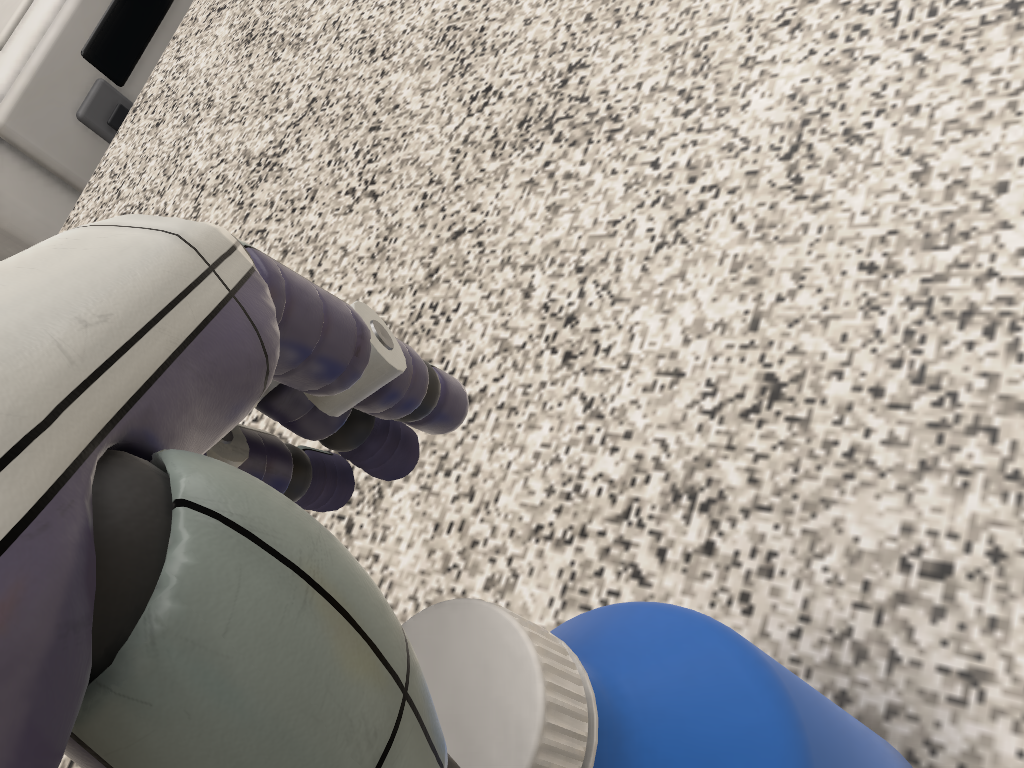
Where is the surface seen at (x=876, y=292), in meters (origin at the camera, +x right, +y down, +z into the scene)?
(0.160, -0.040, 0.404)

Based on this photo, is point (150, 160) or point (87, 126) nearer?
point (150, 160)

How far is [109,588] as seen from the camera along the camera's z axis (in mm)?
75

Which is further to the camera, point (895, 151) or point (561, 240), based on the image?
point (561, 240)

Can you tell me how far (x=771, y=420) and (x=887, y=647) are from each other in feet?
0.353

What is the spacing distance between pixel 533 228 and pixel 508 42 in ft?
0.616

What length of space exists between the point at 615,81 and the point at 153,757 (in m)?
0.549

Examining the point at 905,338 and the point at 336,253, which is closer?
the point at 905,338

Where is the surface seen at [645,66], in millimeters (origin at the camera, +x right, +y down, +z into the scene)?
(82, -194, 563)

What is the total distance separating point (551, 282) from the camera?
52.0 cm

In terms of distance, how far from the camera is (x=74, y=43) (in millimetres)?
1214

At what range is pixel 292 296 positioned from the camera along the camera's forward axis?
0.140m

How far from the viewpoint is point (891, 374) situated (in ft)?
1.255

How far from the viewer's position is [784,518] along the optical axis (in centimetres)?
37.9

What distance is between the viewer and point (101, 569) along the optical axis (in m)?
0.075

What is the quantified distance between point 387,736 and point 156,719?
2.2 cm

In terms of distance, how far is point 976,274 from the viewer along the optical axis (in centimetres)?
38.2

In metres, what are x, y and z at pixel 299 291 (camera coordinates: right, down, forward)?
(-0.033, -0.014, 0.143)

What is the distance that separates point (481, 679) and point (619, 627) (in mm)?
58

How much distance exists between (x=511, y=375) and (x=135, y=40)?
3.421 ft

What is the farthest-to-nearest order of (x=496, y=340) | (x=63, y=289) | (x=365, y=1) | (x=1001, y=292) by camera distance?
1. (x=365, y=1)
2. (x=496, y=340)
3. (x=1001, y=292)
4. (x=63, y=289)

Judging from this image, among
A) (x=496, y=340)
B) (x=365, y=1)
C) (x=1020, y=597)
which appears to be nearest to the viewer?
(x=1020, y=597)

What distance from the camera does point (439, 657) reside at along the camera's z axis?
0.167 m
